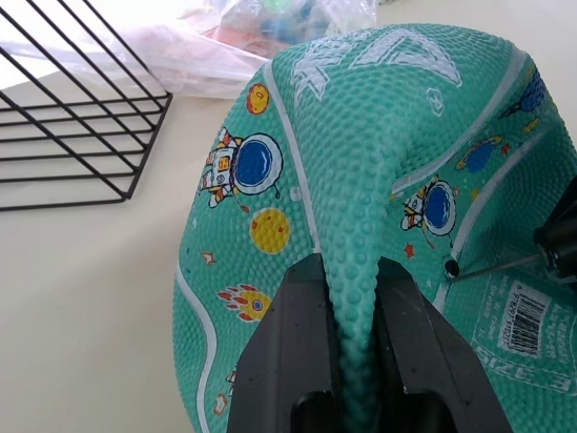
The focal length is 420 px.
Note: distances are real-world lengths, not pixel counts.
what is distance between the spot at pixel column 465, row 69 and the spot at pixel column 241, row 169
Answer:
about 67 mm
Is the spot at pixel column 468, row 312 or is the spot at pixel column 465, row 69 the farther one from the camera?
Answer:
the spot at pixel column 468, row 312
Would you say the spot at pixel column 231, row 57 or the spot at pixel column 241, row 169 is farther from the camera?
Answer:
the spot at pixel column 231, row 57
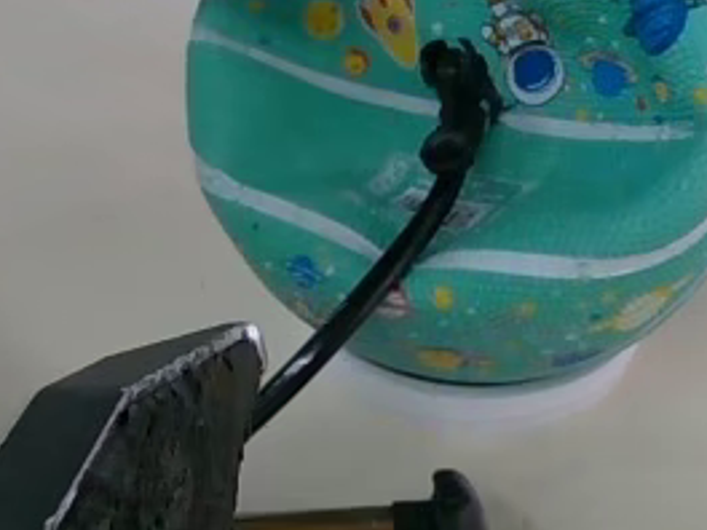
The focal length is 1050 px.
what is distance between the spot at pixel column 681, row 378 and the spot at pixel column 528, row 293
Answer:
about 77 mm
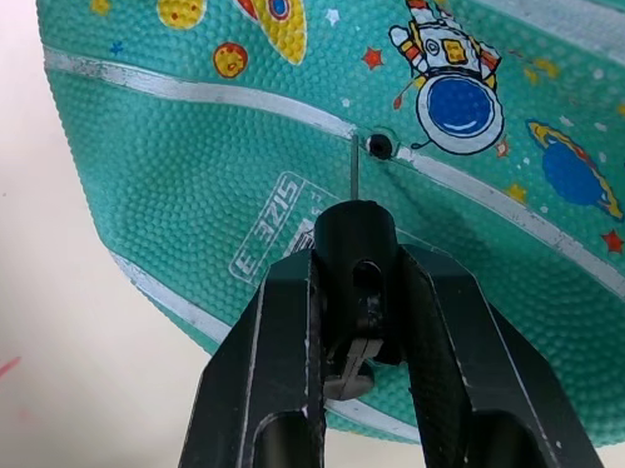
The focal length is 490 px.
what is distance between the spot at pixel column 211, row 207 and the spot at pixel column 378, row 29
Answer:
about 59 mm
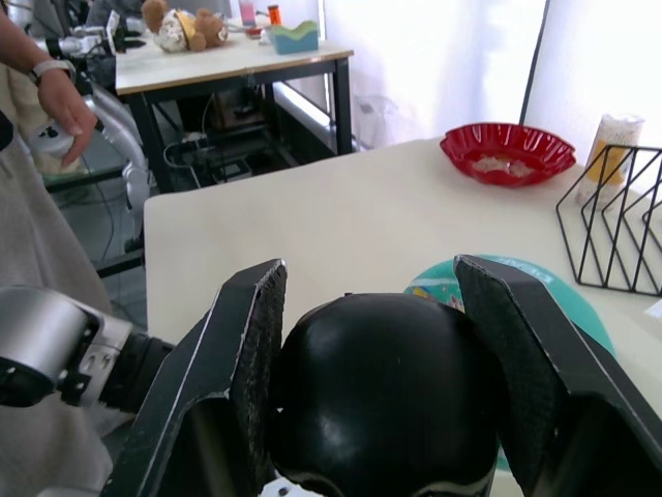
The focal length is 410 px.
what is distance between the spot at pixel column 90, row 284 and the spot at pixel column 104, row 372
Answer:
about 693 mm
